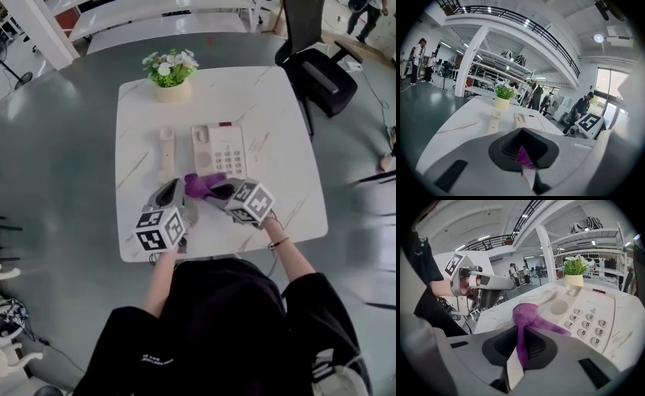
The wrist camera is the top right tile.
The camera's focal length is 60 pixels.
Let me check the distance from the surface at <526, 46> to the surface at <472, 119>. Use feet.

7.7 ft

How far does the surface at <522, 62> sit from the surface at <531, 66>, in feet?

7.1 ft

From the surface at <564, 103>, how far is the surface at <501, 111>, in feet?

13.0 ft

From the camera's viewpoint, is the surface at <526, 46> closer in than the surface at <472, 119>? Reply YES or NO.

NO

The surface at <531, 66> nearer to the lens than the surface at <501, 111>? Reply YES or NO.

NO

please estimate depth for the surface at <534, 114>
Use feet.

1.9 ft

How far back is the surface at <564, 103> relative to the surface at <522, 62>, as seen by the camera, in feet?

4.8 ft

